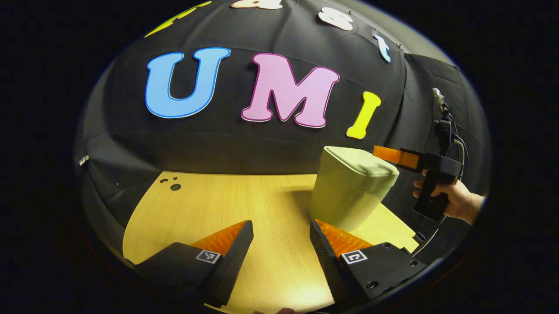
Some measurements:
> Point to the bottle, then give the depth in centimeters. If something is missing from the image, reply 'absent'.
absent
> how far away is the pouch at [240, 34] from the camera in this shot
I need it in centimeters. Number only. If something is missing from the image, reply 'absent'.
absent
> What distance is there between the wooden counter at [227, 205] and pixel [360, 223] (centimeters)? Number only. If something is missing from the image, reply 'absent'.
50.1
